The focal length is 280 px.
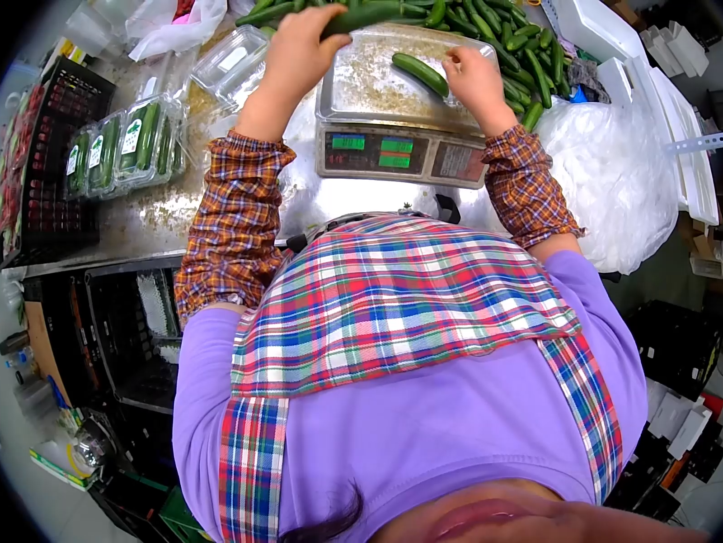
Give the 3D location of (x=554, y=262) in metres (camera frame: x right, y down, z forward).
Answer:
(0.209, -0.010, 0.248)

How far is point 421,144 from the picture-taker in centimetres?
44.0

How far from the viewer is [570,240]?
0.282 metres

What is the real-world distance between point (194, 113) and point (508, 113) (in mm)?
600

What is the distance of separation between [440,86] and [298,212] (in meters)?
0.345

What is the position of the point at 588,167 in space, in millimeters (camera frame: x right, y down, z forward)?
(433, -204, 372)

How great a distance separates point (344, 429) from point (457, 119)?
474 millimetres

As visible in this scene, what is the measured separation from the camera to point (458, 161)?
0.461m

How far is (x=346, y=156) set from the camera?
0.460 metres

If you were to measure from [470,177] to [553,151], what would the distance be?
0.182 metres

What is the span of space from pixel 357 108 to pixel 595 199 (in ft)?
1.487

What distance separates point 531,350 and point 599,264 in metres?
0.399

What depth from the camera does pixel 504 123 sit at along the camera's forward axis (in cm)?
28.7

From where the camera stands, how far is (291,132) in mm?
488

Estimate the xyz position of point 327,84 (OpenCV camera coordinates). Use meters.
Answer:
(-0.060, -0.308, 0.380)

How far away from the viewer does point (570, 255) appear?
250 mm

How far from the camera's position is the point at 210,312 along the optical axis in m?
0.224

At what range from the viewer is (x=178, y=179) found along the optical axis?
47.4cm
